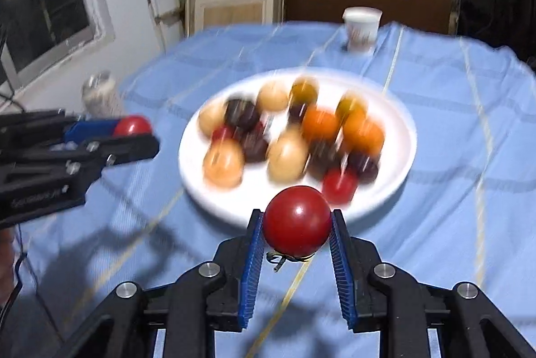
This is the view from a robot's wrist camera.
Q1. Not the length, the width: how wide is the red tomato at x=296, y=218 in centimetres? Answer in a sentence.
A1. The red tomato at x=296, y=218 is roughly 2.8cm across.

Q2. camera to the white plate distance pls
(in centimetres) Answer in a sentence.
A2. The white plate appears at a camera distance of 26.4cm.

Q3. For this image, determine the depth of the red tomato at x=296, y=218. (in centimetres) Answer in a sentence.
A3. Relative to the camera, the red tomato at x=296, y=218 sits at a depth of 10.7cm.

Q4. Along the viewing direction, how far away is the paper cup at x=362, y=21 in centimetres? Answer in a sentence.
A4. The distance from the camera to the paper cup at x=362, y=21 is 46.8cm.

